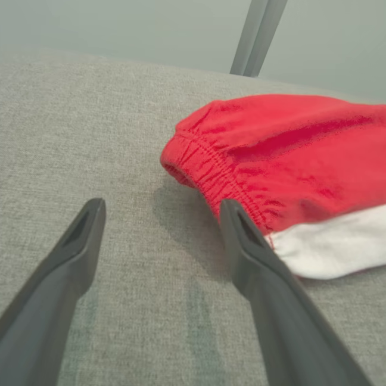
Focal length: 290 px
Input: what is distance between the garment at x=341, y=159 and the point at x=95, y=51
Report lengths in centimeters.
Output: ~56.9cm.
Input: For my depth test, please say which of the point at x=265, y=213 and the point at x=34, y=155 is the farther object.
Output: The point at x=34, y=155.
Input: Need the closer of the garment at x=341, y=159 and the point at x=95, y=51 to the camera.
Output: The garment at x=341, y=159.
